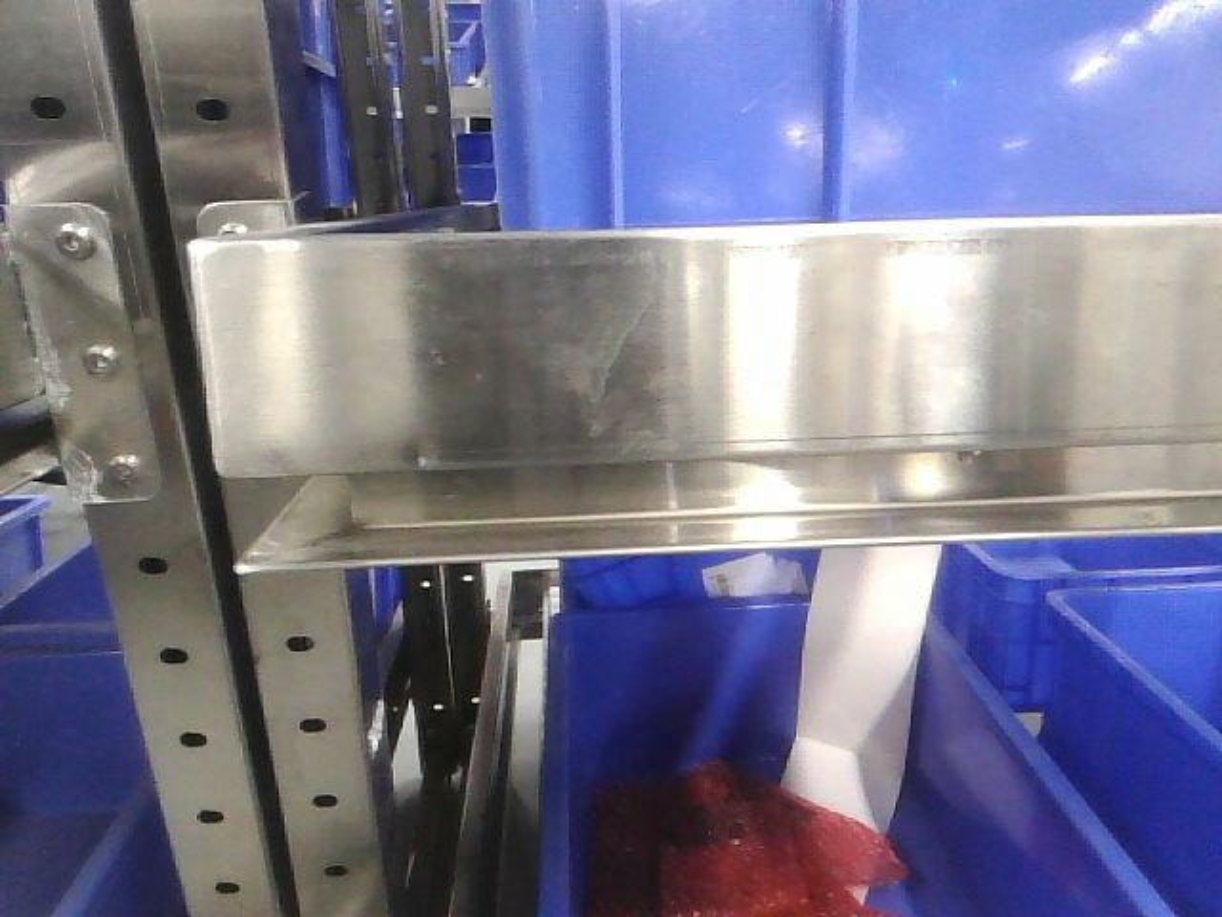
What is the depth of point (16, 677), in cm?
87.1
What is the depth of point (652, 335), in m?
0.275
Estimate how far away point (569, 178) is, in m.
0.277
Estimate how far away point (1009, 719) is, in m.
0.704
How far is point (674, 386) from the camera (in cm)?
27.9
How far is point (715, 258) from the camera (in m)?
0.271
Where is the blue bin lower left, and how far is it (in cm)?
(75, 759), 89.4 cm
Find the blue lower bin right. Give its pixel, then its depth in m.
(1068, 747), 0.911 m
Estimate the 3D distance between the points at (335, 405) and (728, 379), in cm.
11.6
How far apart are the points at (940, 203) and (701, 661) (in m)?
0.680
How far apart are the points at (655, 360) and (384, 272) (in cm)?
8.2
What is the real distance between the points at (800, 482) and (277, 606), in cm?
26.7
